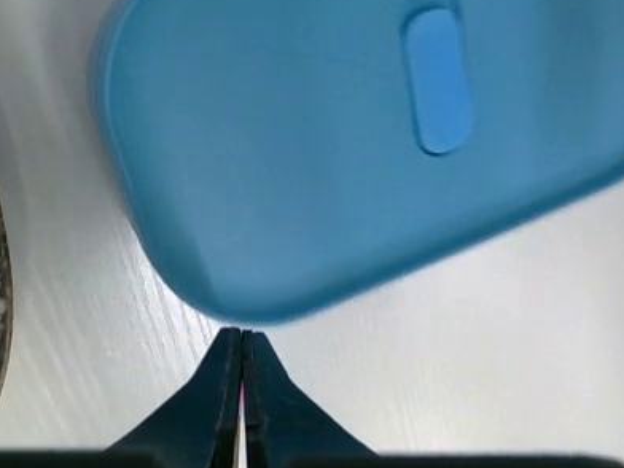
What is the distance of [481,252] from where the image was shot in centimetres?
26.5

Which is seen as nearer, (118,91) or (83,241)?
(118,91)

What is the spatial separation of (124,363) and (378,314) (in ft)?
0.332

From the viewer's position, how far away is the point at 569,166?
208 mm

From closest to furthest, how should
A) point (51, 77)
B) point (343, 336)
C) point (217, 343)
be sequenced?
point (217, 343), point (51, 77), point (343, 336)

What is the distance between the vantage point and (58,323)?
0.648ft

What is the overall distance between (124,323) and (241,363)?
0.349 ft

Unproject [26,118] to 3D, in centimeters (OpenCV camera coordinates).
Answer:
(-8.4, -3.4, 17.8)

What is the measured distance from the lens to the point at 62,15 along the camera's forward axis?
175mm

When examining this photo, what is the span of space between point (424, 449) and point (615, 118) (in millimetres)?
161

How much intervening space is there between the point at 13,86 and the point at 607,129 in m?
0.185

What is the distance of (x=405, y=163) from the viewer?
18.2 centimetres

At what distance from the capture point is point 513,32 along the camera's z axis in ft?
0.609

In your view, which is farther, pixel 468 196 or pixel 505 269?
pixel 505 269

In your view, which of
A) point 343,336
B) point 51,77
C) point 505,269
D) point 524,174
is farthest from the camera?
point 505,269

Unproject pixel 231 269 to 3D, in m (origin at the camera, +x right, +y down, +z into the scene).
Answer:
(-0.022, 0.010, 0.166)

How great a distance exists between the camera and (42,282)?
192mm

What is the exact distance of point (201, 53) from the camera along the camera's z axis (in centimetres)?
14.8

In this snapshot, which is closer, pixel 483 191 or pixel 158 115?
pixel 158 115

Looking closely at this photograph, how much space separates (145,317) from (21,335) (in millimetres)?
41

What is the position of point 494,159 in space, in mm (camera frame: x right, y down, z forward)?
(55, -22, 195)

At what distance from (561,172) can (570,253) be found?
0.304 ft

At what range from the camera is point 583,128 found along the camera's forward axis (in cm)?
20.6
